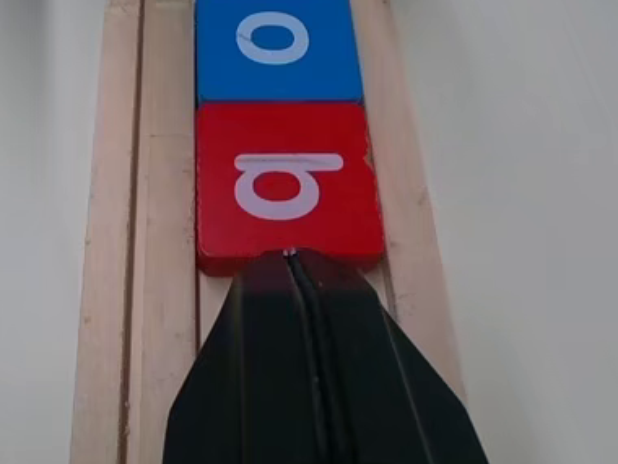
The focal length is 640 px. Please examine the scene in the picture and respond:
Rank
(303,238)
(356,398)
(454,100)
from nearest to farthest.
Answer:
(356,398) < (303,238) < (454,100)

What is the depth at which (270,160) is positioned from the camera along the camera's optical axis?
0.105 metres

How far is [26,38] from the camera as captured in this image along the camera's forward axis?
5.35 inches

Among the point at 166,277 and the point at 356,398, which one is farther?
the point at 166,277

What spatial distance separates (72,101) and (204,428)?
90mm

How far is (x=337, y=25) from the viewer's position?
0.410ft

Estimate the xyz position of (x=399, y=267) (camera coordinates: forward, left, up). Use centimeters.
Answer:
(11.5, -1.5, -0.6)

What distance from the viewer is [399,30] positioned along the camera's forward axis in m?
0.148

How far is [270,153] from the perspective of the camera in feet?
0.346

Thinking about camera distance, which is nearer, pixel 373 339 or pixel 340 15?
pixel 373 339

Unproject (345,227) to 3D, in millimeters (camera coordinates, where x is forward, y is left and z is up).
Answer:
(105, -6, 1)

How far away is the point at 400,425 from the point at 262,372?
0.050 feet

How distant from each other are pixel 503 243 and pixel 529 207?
0.010 m

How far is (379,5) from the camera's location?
0.140 meters

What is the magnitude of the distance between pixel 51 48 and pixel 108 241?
0.057 metres

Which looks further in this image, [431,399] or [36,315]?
[36,315]

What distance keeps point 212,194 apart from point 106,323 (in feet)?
0.087

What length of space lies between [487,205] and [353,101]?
36 mm

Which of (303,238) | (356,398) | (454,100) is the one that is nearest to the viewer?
(356,398)

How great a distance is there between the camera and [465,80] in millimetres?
145

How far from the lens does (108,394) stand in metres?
0.094

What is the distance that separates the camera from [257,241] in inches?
3.89

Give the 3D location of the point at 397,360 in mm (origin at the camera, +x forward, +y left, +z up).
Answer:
(72, -9, -14)
